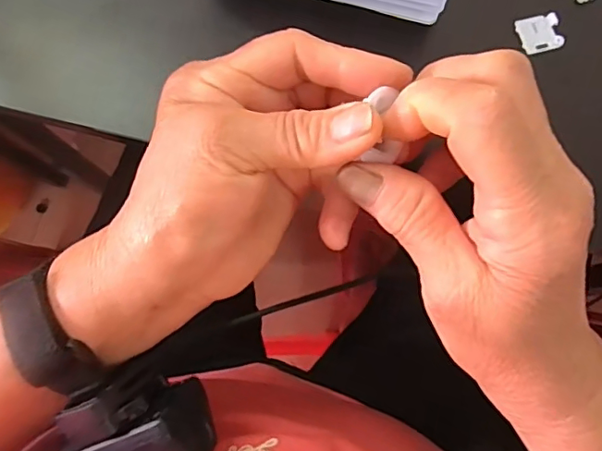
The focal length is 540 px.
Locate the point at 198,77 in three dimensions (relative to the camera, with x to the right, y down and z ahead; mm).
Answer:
(-41, -60, 209)

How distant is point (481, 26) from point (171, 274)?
0.210 meters

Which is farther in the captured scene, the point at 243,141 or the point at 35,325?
the point at 35,325

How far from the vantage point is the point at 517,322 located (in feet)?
0.603

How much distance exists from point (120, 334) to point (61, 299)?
0.027m

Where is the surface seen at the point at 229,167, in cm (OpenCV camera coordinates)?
(-2.6, -2.2, 19.4)

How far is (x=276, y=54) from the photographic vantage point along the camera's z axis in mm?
211

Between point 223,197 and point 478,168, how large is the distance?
89mm

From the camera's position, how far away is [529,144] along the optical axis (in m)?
0.175

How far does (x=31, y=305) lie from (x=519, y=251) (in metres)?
0.182

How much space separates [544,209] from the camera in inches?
6.71

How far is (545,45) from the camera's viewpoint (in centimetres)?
28.2

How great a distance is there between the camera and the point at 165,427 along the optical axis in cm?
22.3

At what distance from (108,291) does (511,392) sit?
15.7cm

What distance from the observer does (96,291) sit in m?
0.214

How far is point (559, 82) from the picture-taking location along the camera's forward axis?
0.285 metres

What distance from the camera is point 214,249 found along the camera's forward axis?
209mm

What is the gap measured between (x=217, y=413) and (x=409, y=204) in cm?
14.9

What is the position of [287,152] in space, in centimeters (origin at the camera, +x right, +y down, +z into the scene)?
(-0.5, -2.8, 19.8)

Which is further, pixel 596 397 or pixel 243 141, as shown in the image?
pixel 596 397
